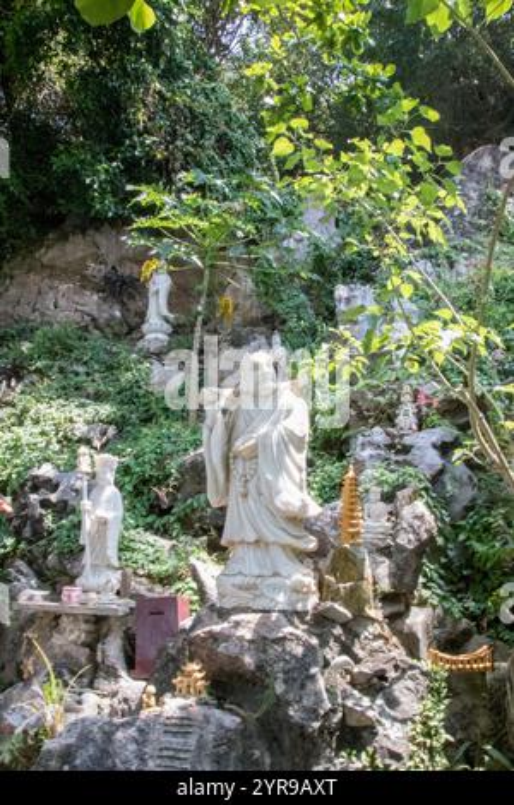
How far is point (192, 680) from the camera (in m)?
5.262
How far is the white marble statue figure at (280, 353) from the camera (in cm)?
667.6
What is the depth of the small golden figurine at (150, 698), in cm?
528.1
